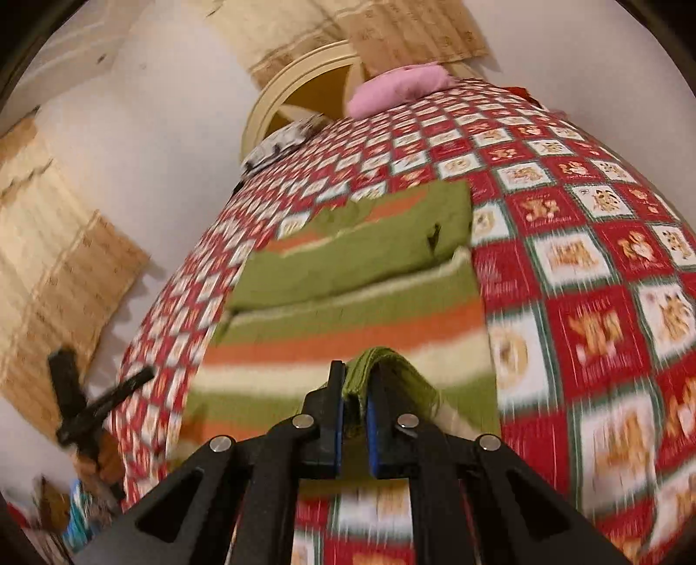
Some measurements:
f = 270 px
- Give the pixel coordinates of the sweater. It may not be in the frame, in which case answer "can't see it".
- (348, 296)
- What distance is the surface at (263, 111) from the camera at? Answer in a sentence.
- The z-distance from the camera to the surface at (263, 111) is 153.7 cm.
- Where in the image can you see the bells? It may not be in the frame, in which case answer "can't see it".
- can't see it
